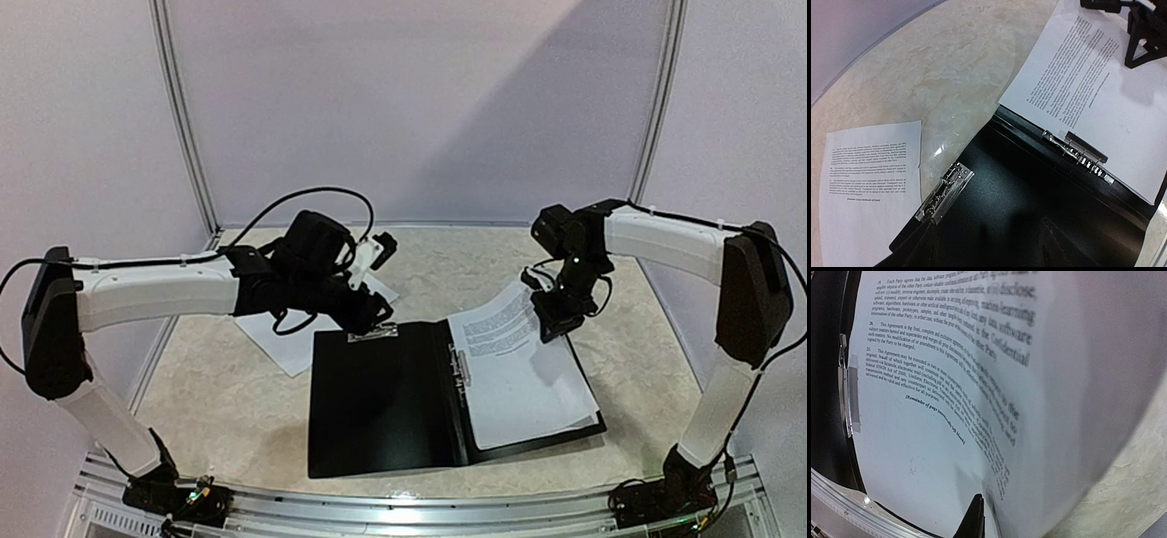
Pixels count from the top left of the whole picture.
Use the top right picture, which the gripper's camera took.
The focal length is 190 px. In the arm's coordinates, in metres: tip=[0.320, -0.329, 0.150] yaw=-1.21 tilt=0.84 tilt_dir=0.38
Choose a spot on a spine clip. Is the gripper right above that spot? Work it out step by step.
Spine clip: pixel (1078, 151)
Where the gripper would land: (990, 216)
Error right in the picture ~ 0.121 m
Error up in the picture ~ 0.080 m
Picture right, in the arm's axes = (cos(yaw), sin(yaw)) = (cos(-1.21), sin(-1.21)) = (0.353, -0.936)
Picture up, in the arm's axes = (-sin(yaw), cos(yaw)) = (0.936, 0.353)
Move = error right * picture right + error up * picture up = 0.121 * (0.353, -0.936) + 0.080 * (0.936, 0.353) = (0.118, -0.085) m
Goal = tip + move = (0.320, -0.329) + (0.118, -0.085) = (0.438, -0.414) m
Length of the move = sqrt(0.118**2 + (-0.085)**2) = 0.145 m
Lined up (within 0.02 m)? 0.145 >= 0.02, so no
